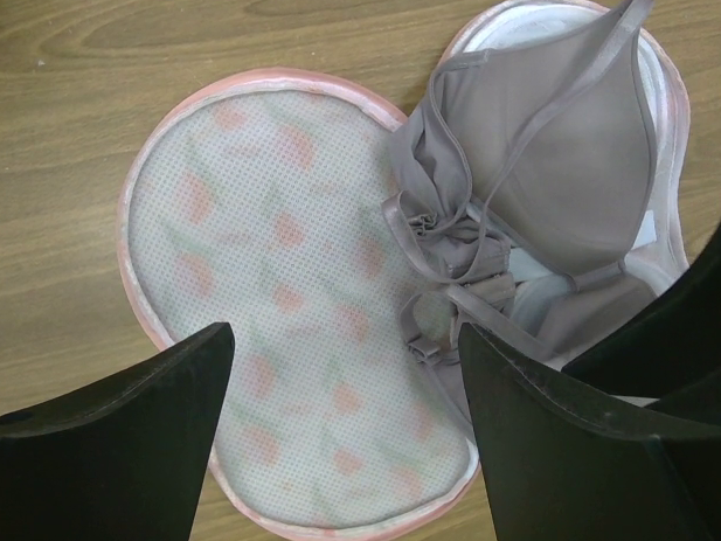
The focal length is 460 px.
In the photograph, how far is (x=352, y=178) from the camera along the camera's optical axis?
29.1 cm

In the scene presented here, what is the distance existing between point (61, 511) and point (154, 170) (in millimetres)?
241

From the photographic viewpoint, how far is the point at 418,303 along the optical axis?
0.299 m

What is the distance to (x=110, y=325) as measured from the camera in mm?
282

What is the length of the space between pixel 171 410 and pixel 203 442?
2.5 cm

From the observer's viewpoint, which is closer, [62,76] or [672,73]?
[62,76]

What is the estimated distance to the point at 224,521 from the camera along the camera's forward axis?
30.1cm

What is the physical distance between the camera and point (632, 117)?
0.921ft

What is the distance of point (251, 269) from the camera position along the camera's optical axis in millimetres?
289

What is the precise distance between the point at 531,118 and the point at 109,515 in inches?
10.60

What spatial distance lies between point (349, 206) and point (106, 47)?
0.170 meters

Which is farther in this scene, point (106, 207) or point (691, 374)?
point (106, 207)

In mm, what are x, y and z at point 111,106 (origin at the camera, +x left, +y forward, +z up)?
(148, 272, 97)

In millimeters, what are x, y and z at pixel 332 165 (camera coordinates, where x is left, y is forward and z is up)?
(17, 288, 66)

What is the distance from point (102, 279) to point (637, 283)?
0.328 meters

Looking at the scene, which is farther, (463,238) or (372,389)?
(372,389)

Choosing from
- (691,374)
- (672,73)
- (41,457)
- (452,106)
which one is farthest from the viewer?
(672,73)

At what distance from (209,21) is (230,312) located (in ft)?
0.581

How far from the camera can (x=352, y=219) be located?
29.4 cm

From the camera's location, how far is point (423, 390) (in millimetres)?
310

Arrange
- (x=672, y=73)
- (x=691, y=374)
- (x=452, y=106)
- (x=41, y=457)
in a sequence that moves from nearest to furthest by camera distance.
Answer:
1. (x=41, y=457)
2. (x=691, y=374)
3. (x=452, y=106)
4. (x=672, y=73)

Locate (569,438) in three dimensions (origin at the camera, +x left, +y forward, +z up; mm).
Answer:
(-33, 72, -27)

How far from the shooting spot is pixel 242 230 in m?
0.286
